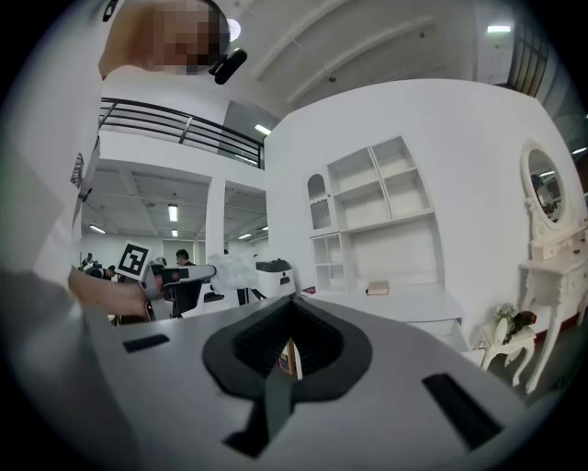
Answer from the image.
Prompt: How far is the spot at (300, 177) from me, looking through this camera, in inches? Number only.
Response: 71.8

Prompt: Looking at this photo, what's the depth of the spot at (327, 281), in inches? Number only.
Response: 51.3

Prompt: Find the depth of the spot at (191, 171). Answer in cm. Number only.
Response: 165.2

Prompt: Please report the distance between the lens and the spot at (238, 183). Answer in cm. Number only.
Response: 215.5

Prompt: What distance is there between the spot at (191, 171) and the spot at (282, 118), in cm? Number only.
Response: 326.0

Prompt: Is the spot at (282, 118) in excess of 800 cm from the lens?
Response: nope

